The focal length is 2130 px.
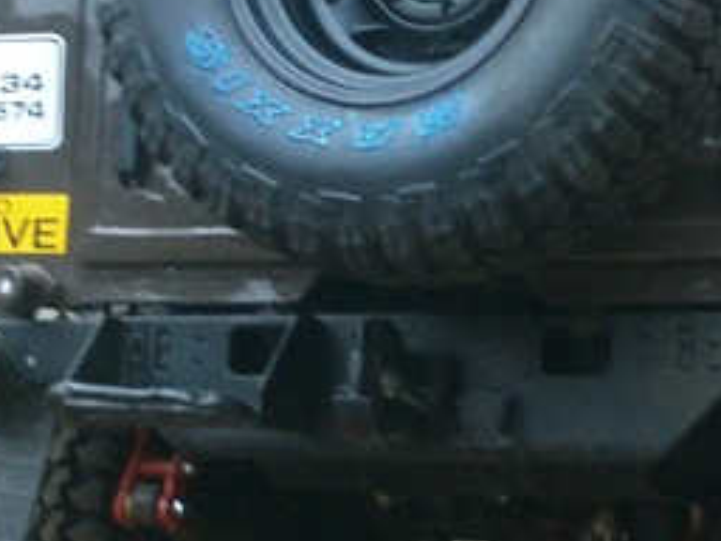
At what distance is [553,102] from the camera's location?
315 centimetres

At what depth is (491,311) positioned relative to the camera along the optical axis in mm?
3682

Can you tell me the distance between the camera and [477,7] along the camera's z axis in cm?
342

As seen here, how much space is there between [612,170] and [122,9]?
92 centimetres

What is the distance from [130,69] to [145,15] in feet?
0.30

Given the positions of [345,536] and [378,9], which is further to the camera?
[345,536]

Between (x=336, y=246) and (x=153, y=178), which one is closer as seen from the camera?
(x=336, y=246)

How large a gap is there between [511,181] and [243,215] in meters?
0.49

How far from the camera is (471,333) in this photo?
3668 mm

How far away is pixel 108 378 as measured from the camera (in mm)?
3866

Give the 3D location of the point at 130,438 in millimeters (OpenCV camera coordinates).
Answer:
(-438, 324, 4203)

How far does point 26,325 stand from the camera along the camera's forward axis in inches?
158

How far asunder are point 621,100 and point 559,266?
0.51 metres

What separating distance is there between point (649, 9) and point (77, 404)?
121 cm

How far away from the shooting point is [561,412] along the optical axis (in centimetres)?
356

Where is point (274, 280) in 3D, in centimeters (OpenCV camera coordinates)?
(-15, 2, 382)

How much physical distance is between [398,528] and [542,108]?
1.57 metres

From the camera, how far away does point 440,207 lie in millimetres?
3226

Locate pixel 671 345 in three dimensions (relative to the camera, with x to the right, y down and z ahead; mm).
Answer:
(511, 123, 3488)

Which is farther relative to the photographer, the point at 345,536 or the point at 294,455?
the point at 345,536

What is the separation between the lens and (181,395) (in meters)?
3.63
